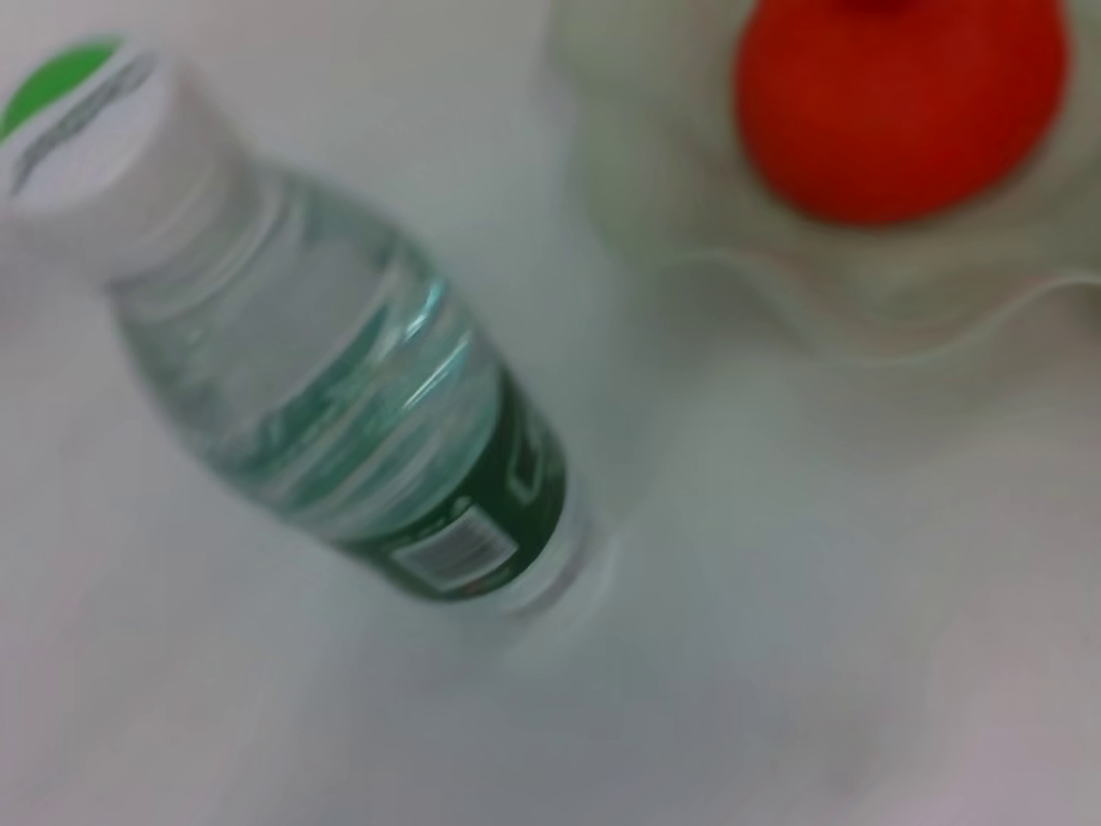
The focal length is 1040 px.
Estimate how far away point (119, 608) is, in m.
0.323
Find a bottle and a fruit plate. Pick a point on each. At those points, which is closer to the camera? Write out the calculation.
Bottle: pixel (296, 336), depth ≈ 17.6 cm
Fruit plate: pixel (675, 193), depth ≈ 28.1 cm
Depths: 17.6 < 28.1
Closer: bottle
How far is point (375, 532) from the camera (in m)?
0.212
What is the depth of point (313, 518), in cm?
20.5
